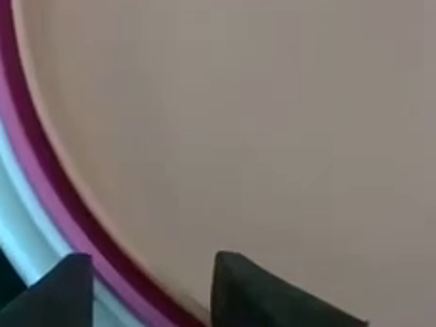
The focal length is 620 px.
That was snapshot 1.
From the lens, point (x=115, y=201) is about 12.3 centimeters away.
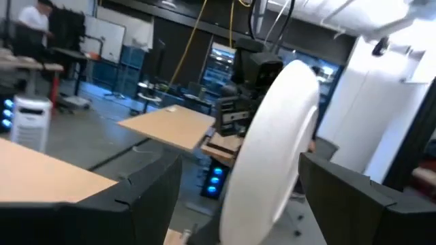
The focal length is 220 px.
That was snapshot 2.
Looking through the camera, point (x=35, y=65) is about 284.7 centimeters away.
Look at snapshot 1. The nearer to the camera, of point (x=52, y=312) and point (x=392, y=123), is point (x=52, y=312).
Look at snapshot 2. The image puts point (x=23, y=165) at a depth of 91.1 centimeters.
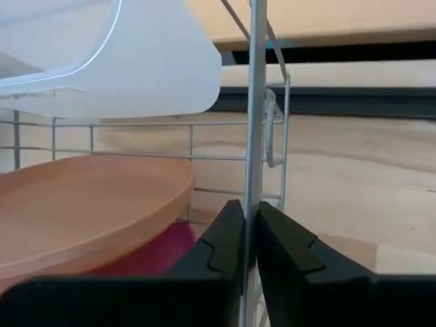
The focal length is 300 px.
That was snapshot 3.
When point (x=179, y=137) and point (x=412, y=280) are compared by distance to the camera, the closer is point (x=412, y=280).
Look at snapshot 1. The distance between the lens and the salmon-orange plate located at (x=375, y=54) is 14.9 centimeters.
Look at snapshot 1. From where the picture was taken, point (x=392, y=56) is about 15.0 centimeters away.
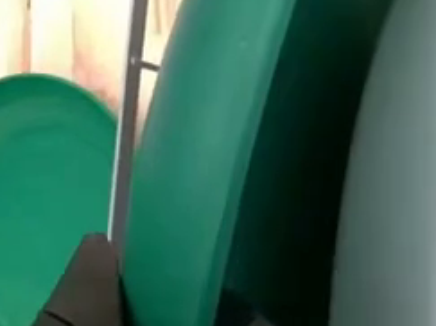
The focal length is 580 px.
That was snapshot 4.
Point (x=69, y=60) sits 41.1 centimeters from the camera.
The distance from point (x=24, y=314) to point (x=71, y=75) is 17.8 centimeters.
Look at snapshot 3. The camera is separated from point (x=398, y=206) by 21.5 centimeters.
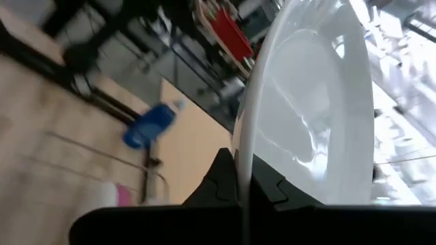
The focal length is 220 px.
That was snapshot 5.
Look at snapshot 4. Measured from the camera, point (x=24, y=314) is 40.4 centimeters away.
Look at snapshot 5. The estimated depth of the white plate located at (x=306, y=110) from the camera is 16.8 centimeters.
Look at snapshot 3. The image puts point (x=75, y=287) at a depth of 3.5 centimeters.
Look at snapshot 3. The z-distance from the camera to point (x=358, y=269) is 6.0 centimeters.
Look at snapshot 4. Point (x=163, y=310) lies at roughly 7.1 centimeters from the camera.
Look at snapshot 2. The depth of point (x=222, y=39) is 426.7 centimeters.
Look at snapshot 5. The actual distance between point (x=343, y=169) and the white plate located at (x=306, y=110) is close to 6.9 centimeters.
